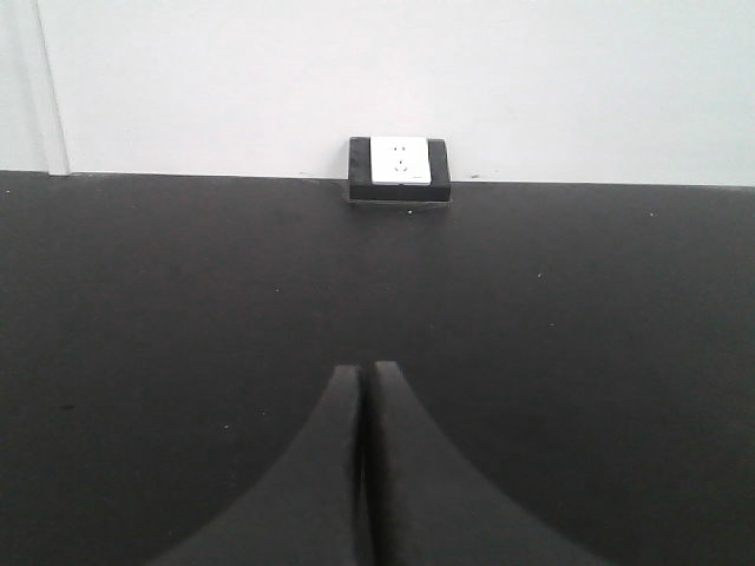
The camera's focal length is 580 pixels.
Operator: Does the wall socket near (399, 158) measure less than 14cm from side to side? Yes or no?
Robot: yes
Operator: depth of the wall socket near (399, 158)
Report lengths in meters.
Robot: It's about 0.84m away.
